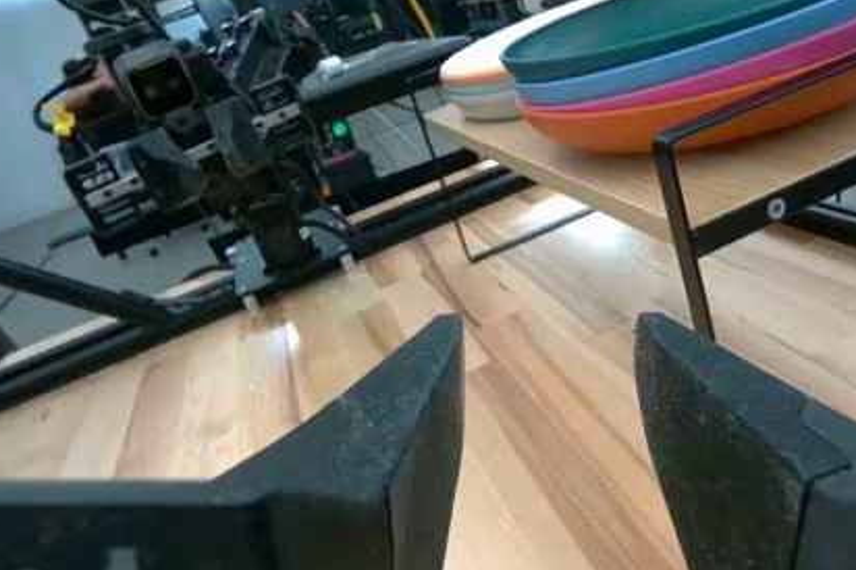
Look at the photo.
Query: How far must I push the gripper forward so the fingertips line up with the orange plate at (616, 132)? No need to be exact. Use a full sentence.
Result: The remaining forward travel before the fingers are even with the orange plate at (616, 132) is 0.18m.
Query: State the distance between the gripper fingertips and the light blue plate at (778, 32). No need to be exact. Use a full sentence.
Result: Measured at the fingertips, my distance to the light blue plate at (778, 32) is 0.18m.
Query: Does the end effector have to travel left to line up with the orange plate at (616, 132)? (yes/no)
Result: No.
